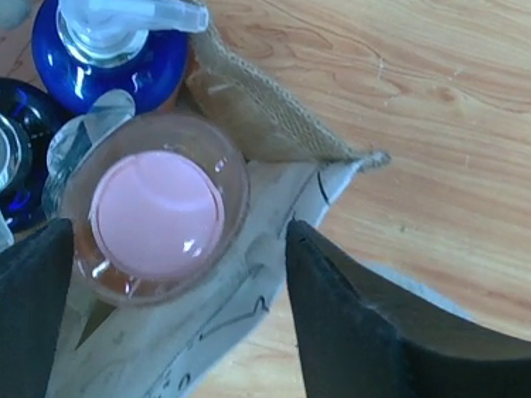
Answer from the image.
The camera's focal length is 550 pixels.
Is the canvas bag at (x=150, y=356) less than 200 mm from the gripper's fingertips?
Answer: yes
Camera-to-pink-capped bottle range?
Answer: ~125 mm
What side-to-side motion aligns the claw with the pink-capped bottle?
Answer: left: 4 mm
